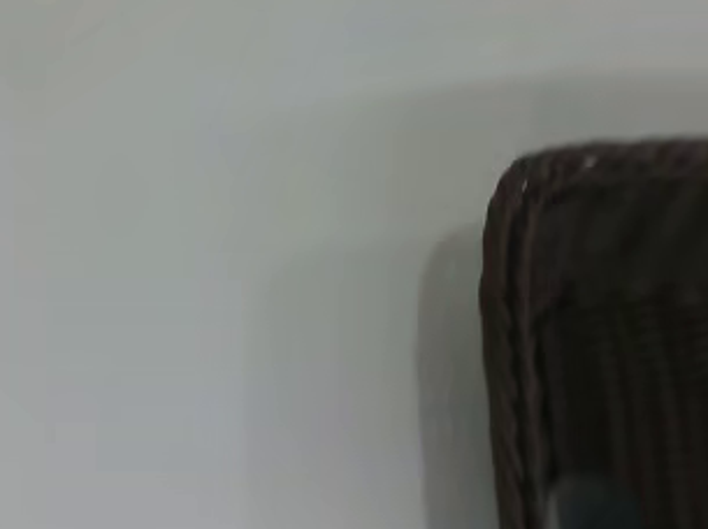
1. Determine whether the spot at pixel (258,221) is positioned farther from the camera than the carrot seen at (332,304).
I don't see any carrot in this image.
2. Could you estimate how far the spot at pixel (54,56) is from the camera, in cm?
58.0 cm
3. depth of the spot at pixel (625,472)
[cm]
53.0 cm
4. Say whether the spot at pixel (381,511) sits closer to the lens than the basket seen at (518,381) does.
No
